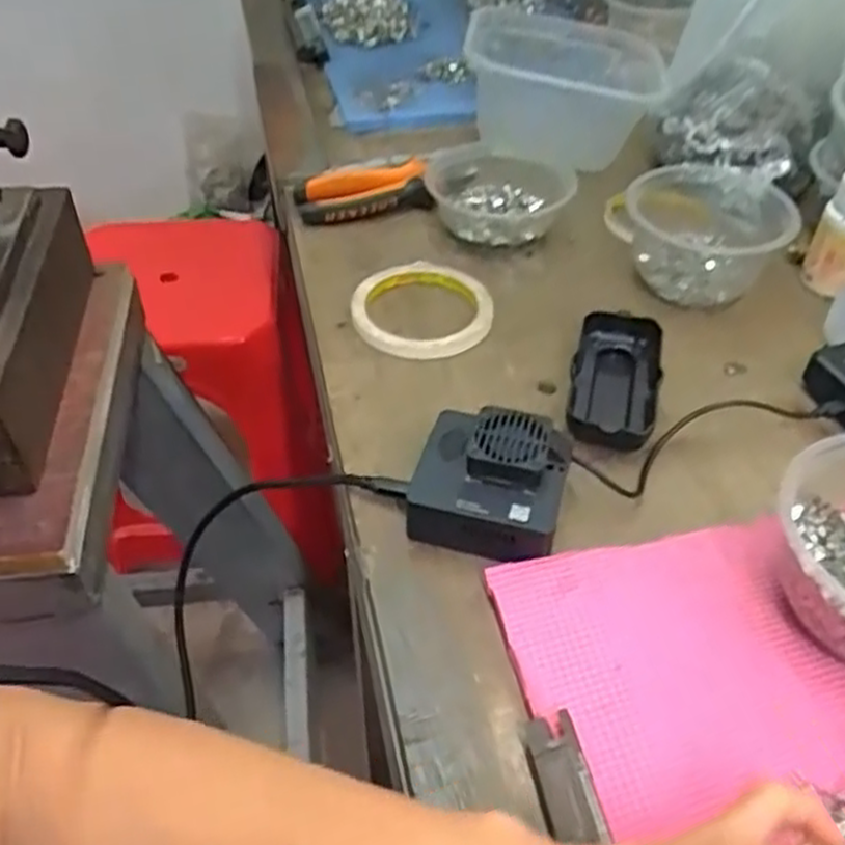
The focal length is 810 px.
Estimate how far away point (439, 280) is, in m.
0.56
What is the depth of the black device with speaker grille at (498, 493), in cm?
43.3
